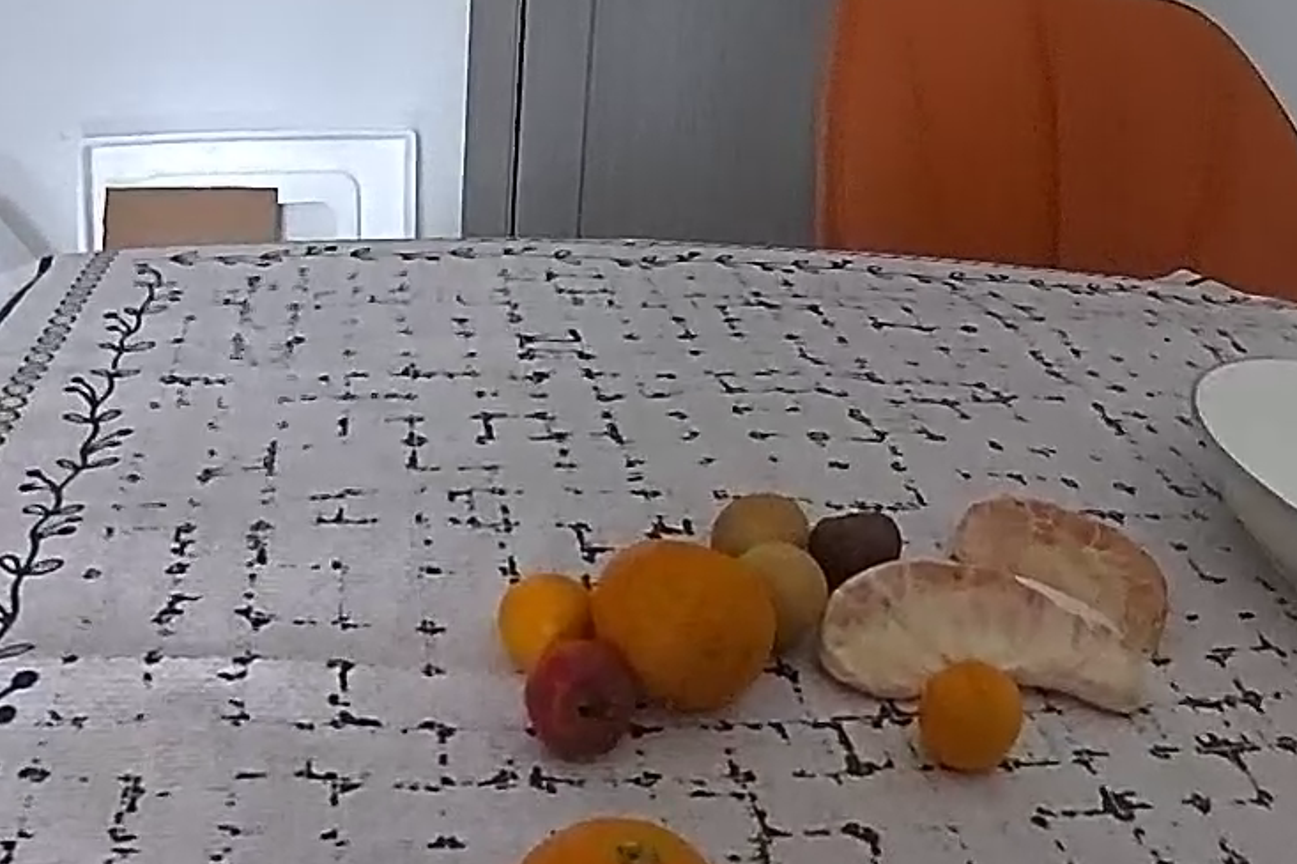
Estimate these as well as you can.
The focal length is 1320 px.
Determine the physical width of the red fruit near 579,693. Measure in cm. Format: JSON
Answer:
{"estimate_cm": 2.4}
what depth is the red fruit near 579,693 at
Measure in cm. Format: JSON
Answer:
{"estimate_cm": 27.9}
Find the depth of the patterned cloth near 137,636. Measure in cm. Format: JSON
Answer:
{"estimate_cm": 31.4}
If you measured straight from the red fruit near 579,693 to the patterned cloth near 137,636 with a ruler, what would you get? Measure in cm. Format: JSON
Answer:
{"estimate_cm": 11.1}
